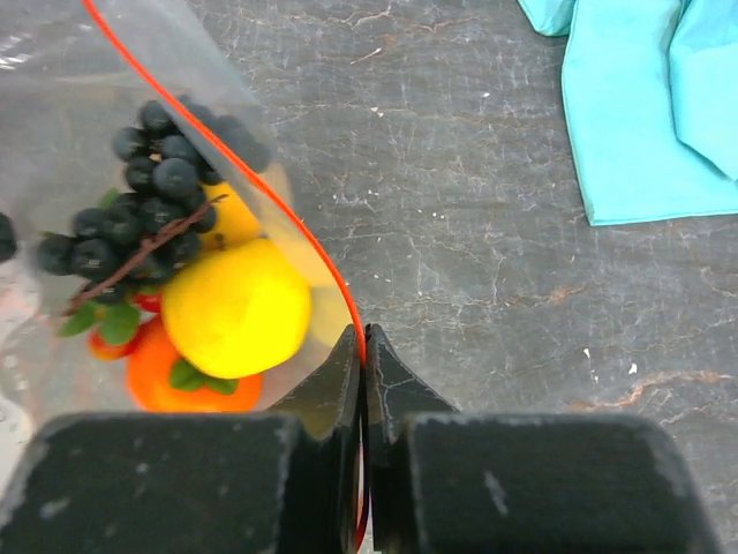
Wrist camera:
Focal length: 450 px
If I'm looking through this camera, how far away is the point at (397, 215)? -> approximately 15.7 in
The point at (419, 40) to the point at (458, 202), how far? -> approximately 6.4 in
The point at (458, 202) — depth? -> approximately 16.0 in
